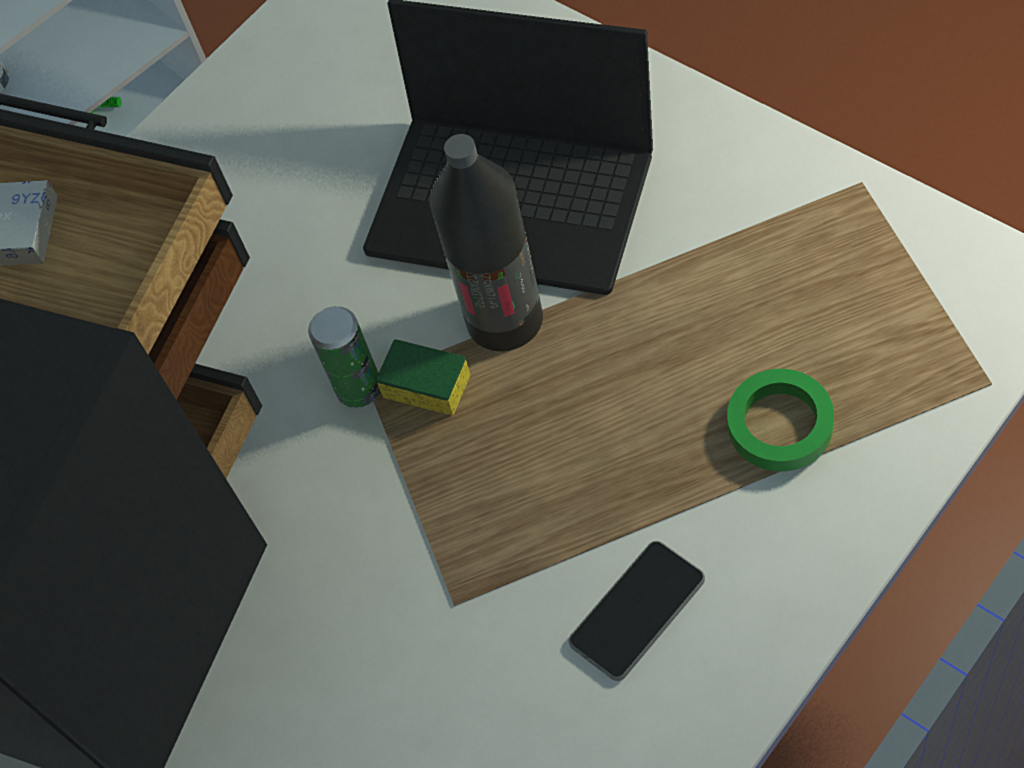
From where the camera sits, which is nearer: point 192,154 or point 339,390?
point 192,154

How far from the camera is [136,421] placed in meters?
1.438

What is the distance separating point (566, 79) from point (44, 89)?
125.1 centimetres

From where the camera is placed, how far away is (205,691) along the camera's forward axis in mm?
1691

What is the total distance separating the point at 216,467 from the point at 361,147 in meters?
0.567

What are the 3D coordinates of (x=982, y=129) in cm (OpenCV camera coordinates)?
(78.6, -42.5, 276.2)

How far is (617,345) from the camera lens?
1828mm

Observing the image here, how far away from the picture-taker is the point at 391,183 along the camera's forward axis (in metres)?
1.970

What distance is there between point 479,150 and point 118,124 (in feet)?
4.129

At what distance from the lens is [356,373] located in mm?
1771

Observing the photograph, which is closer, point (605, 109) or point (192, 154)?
point (192, 154)

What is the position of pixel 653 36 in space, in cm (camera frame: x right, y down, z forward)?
(25.3, -62.3, 296.3)

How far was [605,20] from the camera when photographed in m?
2.997

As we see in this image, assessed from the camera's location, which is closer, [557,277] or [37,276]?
[37,276]

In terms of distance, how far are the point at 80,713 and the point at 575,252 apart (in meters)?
0.759

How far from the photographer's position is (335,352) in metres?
1.727

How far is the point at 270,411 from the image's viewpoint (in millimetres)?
1850

